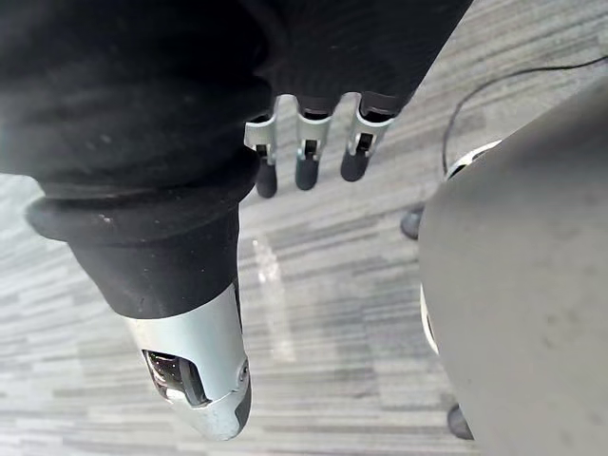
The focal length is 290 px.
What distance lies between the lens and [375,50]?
77 millimetres

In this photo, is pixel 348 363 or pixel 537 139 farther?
pixel 348 363

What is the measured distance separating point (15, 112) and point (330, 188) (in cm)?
55.3

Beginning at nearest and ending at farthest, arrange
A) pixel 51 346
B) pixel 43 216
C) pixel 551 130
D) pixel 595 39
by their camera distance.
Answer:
1. pixel 43 216
2. pixel 551 130
3. pixel 595 39
4. pixel 51 346

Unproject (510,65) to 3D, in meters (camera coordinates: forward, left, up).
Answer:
(0.475, -0.354, 0.290)

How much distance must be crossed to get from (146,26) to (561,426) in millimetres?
123

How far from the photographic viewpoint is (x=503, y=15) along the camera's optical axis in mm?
482

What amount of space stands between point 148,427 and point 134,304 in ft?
2.903

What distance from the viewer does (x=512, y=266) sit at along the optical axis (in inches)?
3.15

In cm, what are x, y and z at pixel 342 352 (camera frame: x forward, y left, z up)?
(55.7, -8.7, -22.1)

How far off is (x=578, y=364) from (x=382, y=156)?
519 mm

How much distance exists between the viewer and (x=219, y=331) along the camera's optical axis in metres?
0.083

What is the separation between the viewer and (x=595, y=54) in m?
0.431

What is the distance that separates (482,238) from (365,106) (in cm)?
6.4

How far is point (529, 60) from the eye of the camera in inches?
18.31

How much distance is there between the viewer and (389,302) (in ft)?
1.732

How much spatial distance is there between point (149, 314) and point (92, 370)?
3.223 feet

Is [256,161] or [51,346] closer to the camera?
[256,161]

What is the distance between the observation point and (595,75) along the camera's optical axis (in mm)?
431

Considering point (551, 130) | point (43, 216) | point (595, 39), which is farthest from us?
point (595, 39)

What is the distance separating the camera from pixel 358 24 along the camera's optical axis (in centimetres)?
6.7

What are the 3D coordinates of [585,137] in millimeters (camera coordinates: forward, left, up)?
(68, -69, 24)

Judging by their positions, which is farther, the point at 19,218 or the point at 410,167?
the point at 19,218
